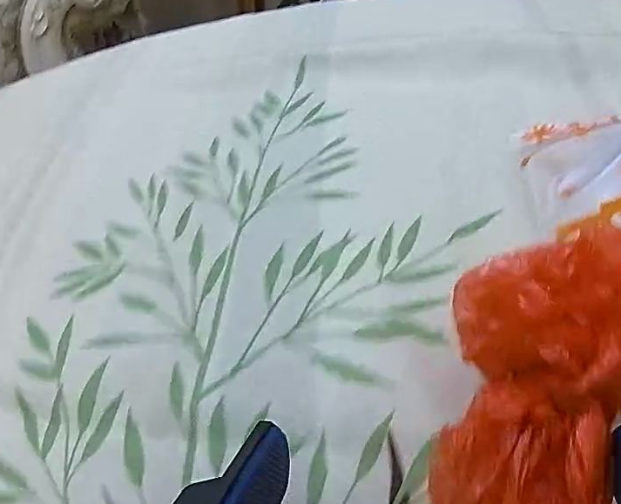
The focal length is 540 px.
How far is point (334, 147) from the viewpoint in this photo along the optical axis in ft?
0.74

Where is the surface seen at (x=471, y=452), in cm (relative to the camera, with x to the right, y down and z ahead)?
(3.2, 4.1, 10.0)

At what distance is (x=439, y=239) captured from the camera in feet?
0.58

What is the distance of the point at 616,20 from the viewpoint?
272 mm

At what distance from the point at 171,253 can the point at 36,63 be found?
80.0 cm

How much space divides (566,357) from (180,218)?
16.1 centimetres

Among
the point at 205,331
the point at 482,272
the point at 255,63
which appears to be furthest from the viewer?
the point at 255,63

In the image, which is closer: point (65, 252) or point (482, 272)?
point (482, 272)

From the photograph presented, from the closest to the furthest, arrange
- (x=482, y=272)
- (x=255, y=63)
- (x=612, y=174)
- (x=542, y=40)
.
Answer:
(x=482, y=272) → (x=612, y=174) → (x=542, y=40) → (x=255, y=63)

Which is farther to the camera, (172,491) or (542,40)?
(542,40)

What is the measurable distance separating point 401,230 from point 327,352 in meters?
0.05

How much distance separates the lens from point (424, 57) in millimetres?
265

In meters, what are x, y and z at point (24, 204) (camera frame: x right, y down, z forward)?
(-0.154, -0.027, 0.256)

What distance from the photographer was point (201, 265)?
0.20m

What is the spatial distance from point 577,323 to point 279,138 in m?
0.17

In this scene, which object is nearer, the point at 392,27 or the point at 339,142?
the point at 339,142

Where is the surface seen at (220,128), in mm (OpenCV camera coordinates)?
(-46, -60, 257)

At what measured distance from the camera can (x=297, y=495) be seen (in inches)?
5.12

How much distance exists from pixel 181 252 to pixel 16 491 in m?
0.11

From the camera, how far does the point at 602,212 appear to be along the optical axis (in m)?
0.14

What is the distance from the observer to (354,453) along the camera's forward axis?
0.14m

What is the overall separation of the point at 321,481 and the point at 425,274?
2.91 inches

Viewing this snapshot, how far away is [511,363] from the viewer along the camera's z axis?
0.11 m
